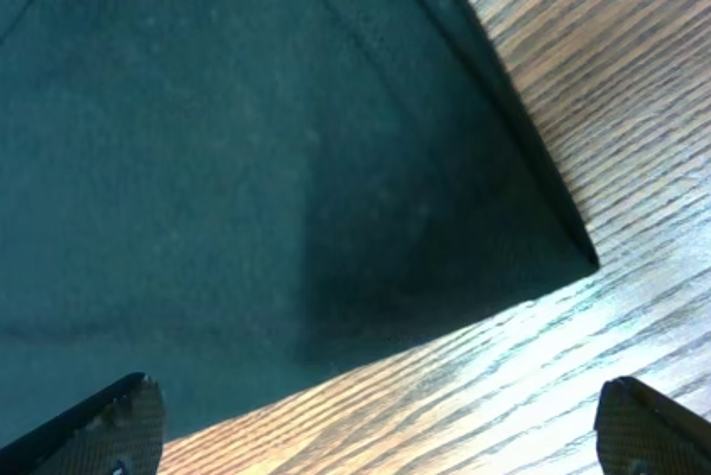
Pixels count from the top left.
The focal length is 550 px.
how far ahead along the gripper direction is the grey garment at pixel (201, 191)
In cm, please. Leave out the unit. 7.4
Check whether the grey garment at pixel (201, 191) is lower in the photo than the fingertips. no
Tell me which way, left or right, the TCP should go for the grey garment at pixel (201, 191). left
